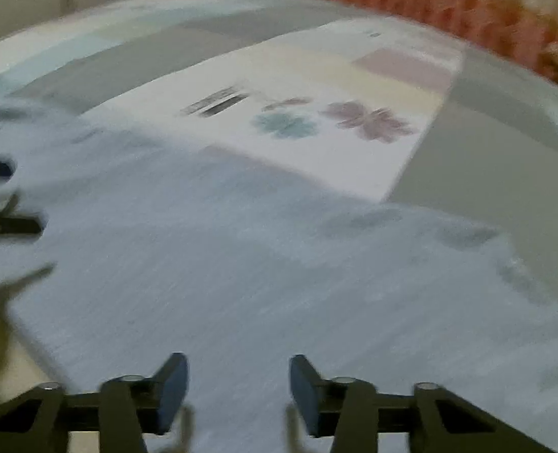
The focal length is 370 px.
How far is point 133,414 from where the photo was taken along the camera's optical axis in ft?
0.23

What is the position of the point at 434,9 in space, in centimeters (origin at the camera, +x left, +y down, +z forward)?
(-99.2, -137.4, 194.5)

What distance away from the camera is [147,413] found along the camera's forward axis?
3.29 inches

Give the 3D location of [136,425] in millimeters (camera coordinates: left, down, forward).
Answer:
(29, 41, 67)

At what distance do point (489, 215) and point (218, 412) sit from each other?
0.992ft

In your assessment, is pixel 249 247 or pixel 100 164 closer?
pixel 249 247

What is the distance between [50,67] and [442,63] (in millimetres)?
807

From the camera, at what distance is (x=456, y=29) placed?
76.65 inches

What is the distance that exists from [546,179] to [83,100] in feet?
2.01

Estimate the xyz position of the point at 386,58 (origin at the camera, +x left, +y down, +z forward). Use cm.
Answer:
(-21.9, -34.1, 68.8)

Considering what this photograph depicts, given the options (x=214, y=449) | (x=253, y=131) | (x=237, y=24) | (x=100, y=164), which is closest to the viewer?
(x=214, y=449)

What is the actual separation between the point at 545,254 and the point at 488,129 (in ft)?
0.86

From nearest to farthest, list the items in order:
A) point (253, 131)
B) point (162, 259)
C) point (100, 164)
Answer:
point (162, 259) < point (100, 164) < point (253, 131)

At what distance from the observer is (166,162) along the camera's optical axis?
1.036ft

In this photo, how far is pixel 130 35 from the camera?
2.262ft

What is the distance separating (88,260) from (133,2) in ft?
4.03

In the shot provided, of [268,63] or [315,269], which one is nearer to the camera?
[315,269]

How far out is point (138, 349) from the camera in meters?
0.18

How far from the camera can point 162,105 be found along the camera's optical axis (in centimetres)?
41.8

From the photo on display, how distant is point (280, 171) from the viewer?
33.6cm

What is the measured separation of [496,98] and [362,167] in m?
0.51

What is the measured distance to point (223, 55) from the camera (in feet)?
1.89

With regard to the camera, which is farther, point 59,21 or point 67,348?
point 59,21
